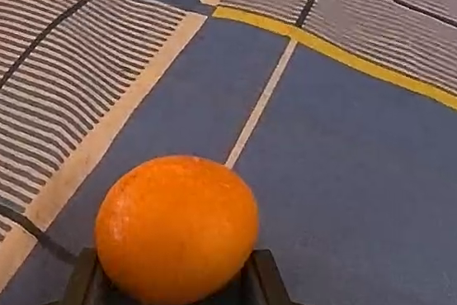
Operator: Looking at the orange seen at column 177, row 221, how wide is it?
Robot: around 34 mm
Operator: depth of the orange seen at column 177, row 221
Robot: around 106 mm
